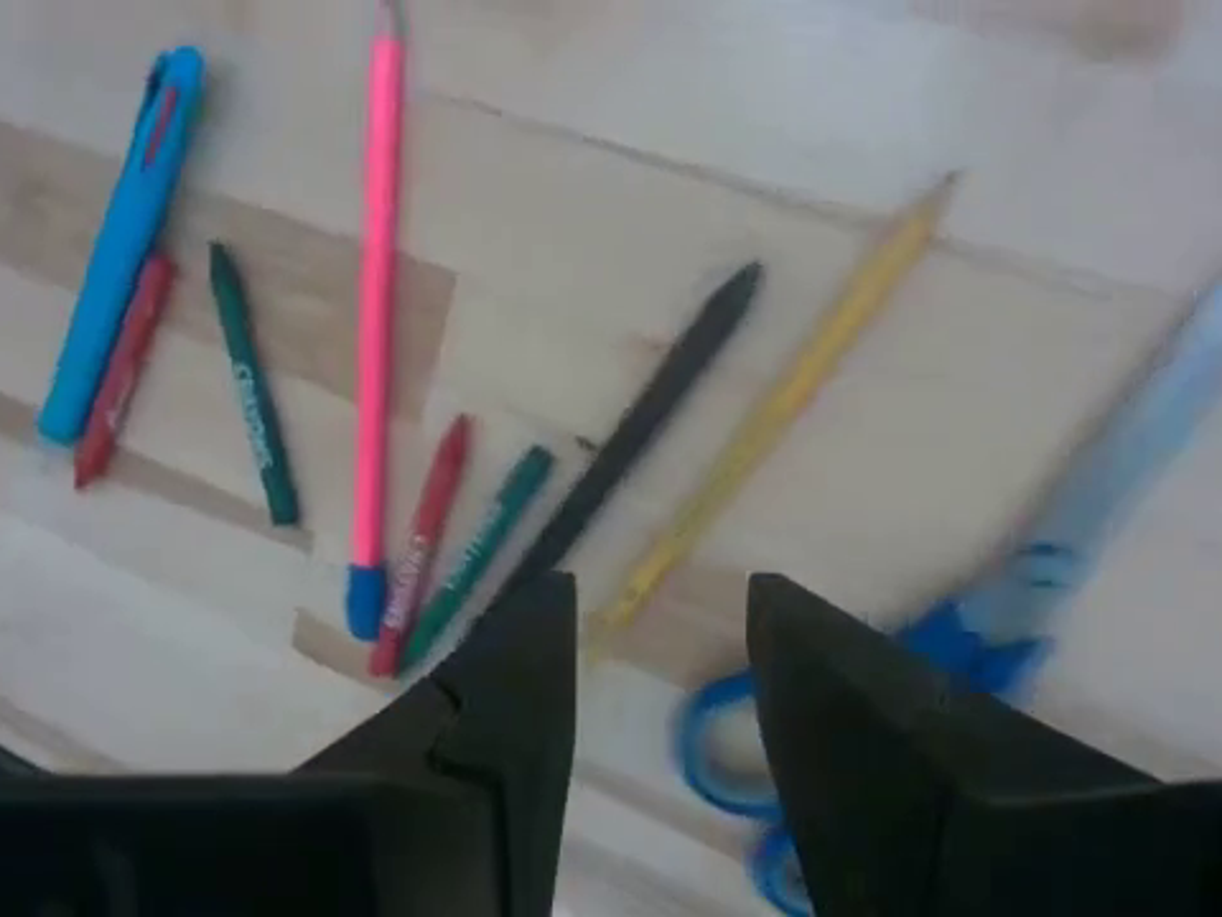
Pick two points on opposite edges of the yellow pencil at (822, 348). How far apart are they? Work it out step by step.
Physical size ≈ 15.5 cm
Opposite edges: (588, 652), (956, 177)
Apparent size = √((956 - 588)² + (652 - 177)²) = 601 px
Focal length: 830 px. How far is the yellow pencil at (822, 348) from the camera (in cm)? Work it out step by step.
Distance from the camera = focal length · physical size / apparent size = 830 · 15.5 / 601 = 21.4 cm
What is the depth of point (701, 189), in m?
0.207
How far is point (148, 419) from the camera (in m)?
0.271
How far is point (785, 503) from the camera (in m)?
0.216
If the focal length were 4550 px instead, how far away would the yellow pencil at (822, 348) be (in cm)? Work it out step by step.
Distance from the camera = focal length · physical size / apparent size = 4550 · 15.5 / 601 = 117.3 cm
